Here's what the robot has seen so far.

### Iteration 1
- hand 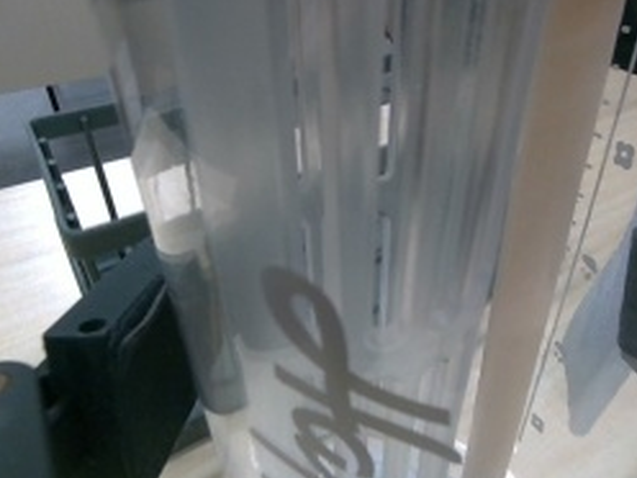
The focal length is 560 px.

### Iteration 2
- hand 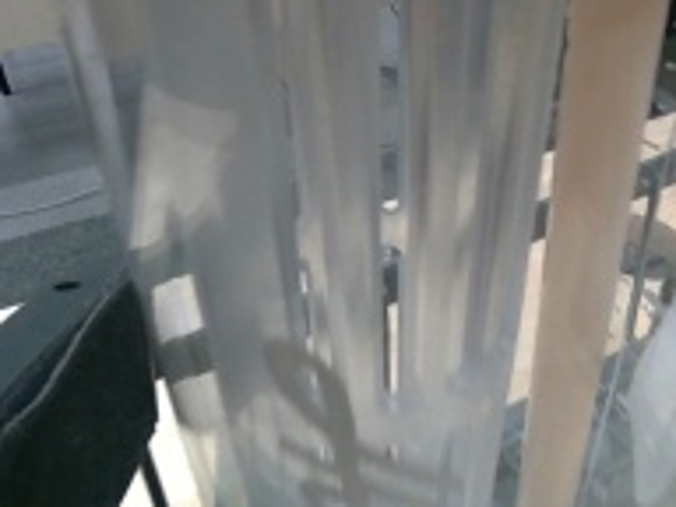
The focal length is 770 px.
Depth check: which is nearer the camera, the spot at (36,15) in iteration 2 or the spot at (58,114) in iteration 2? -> The spot at (36,15) in iteration 2.
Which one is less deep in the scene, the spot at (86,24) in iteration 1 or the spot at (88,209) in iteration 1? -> The spot at (88,209) in iteration 1.
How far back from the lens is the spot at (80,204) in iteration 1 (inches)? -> 14.7 inches.
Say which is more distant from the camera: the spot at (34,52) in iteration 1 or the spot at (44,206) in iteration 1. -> The spot at (34,52) in iteration 1.
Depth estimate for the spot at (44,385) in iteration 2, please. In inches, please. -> 2.9 inches.
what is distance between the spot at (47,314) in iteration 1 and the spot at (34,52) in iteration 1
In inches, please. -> 55.0 inches.
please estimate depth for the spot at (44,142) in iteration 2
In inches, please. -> 69.3 inches.
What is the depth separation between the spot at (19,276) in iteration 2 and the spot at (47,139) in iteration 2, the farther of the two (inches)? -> 15.4 inches.
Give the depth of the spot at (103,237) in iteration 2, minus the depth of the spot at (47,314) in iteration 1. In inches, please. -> 46.8 inches.
